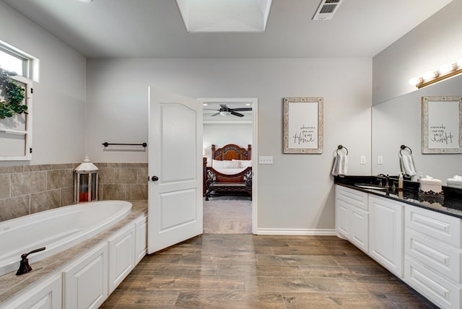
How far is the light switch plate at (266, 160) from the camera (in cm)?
294.1
